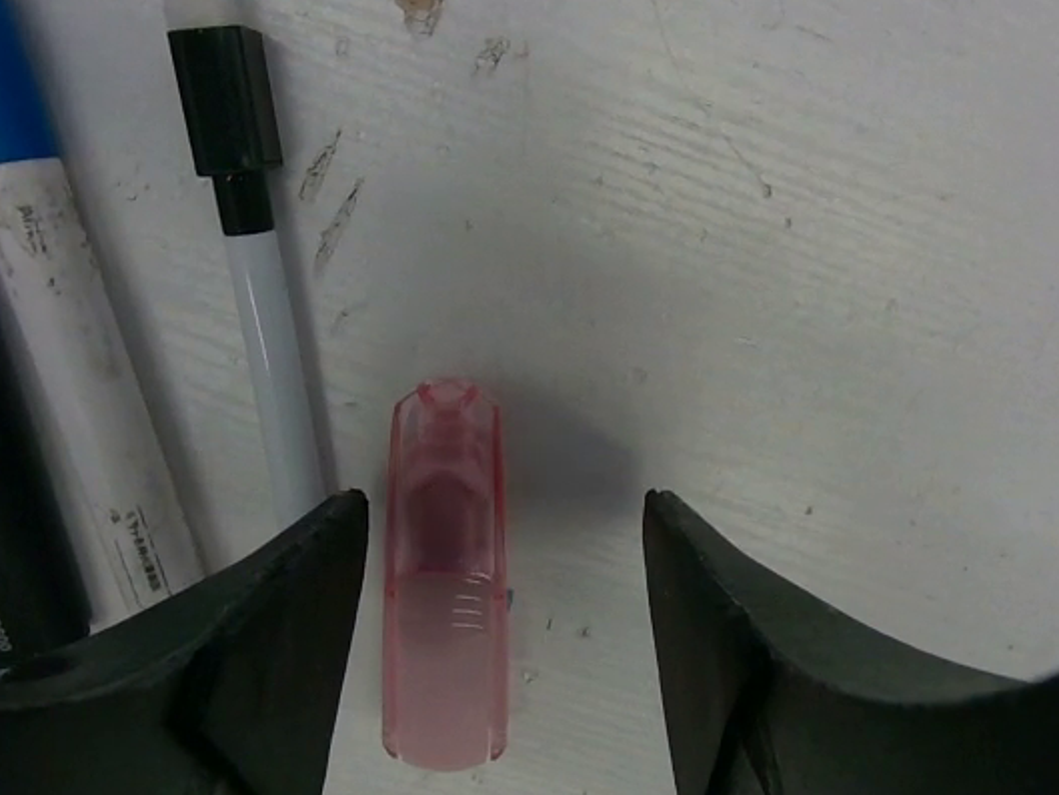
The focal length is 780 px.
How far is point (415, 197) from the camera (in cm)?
14.2
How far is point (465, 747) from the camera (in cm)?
16.7
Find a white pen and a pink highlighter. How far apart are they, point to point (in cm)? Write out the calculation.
White pen: pixel (219, 55), depth ≈ 12.3 cm
Pink highlighter: pixel (447, 551), depth ≈ 15.1 cm
Difference across the image ≈ 9.1 cm
Depth difference = 15.1 − 12.3 = 2.8 cm
Total distance = √(difference across the image² + depth difference²) = √(9.1² + 2.8²) = 9.5 cm
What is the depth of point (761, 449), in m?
0.159
